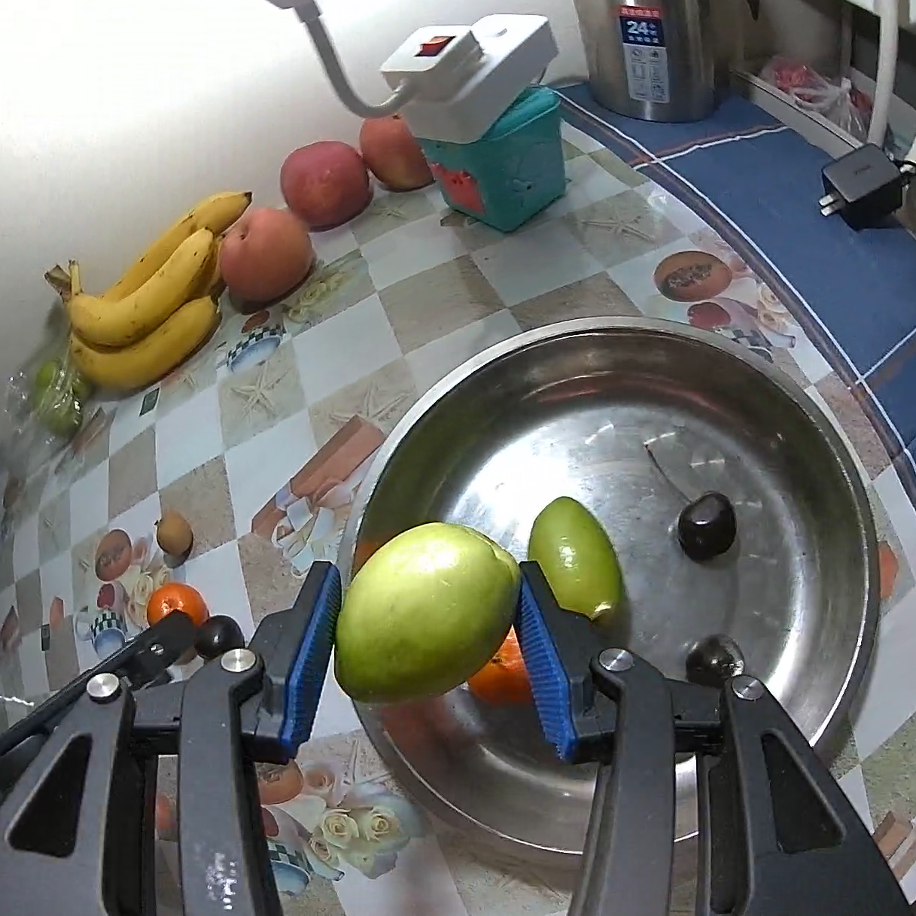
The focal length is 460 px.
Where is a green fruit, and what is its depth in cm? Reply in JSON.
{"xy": [429, 608], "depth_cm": 9.3}
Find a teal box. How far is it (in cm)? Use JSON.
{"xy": [504, 177], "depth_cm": 24.0}
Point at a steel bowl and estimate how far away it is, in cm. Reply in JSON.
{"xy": [634, 418], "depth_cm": 20.7}
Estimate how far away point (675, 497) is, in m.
0.188
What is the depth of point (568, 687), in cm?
6.9
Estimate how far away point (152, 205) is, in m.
0.345
